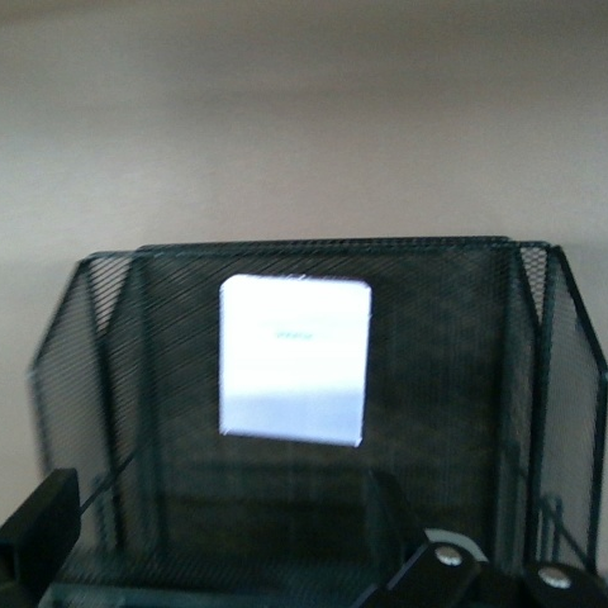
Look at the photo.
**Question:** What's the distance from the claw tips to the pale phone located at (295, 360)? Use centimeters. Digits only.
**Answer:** 10

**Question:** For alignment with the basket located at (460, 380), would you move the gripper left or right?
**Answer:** right

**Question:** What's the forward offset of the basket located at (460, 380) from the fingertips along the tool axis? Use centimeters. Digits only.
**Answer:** 16

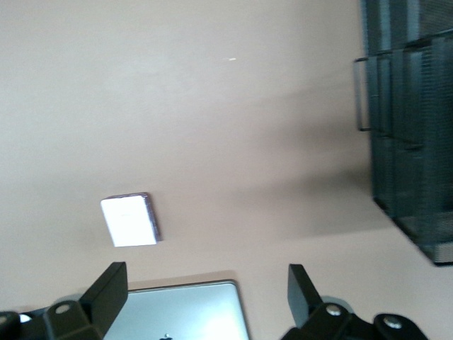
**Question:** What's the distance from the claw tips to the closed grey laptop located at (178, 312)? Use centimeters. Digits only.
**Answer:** 37

